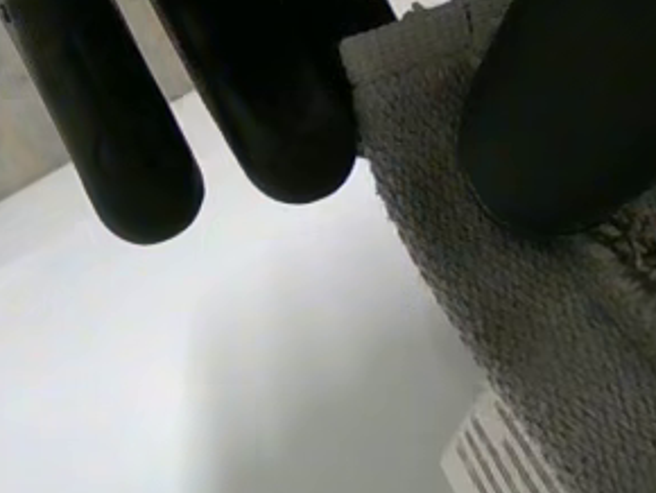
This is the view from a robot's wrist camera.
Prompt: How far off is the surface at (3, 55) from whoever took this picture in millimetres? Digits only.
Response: 544

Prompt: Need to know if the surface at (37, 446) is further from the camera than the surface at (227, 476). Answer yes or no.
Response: Yes

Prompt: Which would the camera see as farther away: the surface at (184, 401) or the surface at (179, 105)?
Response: surface at (179, 105)

